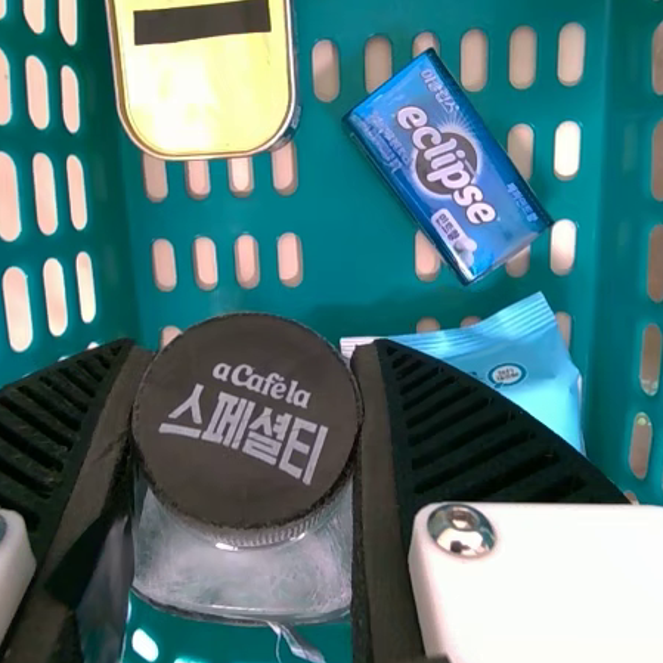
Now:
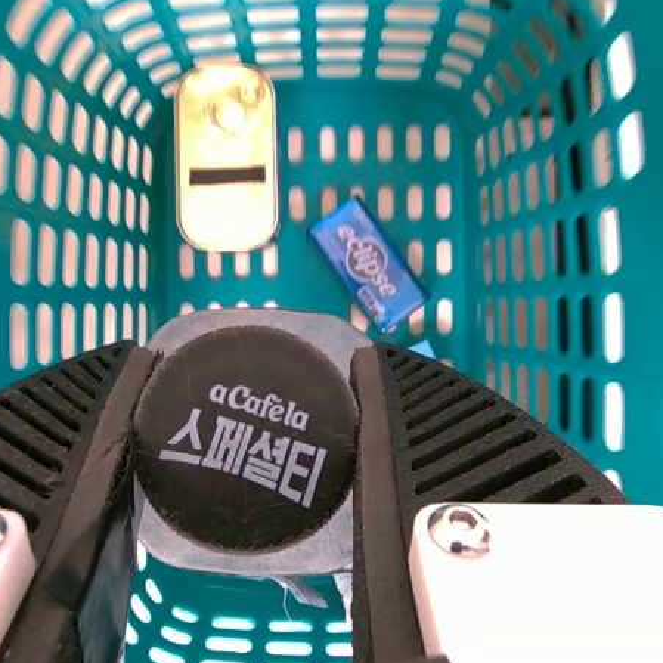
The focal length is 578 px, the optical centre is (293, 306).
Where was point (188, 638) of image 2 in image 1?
out of view
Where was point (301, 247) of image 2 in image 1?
[337, 144]
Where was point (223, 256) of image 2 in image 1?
[211, 164]
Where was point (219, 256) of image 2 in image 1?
[204, 164]
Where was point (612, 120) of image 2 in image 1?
out of view
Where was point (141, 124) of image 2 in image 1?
out of view
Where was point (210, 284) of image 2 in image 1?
[194, 208]
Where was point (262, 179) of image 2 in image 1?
[264, 28]
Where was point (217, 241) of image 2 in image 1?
[191, 144]
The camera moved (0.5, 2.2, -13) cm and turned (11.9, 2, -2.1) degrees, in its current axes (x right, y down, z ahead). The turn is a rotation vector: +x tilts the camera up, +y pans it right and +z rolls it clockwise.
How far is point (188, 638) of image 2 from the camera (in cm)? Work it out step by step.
Same point in image 1: out of view, so can't triangulate
Depth by eye ≈ 32.0 cm
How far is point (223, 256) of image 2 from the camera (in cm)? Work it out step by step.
Same point in image 1: (211, 164)
Lens distortion: small
Without the rotation = (211, 164) rotated by (-11.9, -2, 2.1) degrees = (196, 283)
Disparity in x = 196 − 223 = -27 px
Pixels from centre = 196 − 293 = -97 px
Depth = (focal length × move right − pixels from centre × move ahead) ÷ disparity = (578 × 0.5 − (-97) × (-13)) ÷ (-27) = (289 − 1261) ÷ (-27) = -972 ÷ (-27) = 36.0 cm
